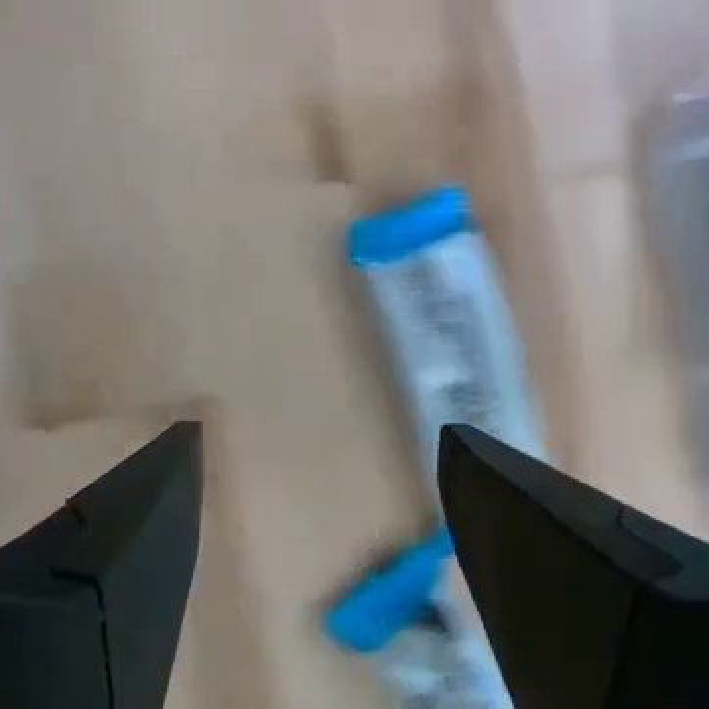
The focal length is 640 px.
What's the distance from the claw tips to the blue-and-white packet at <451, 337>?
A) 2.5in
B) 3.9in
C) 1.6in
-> A
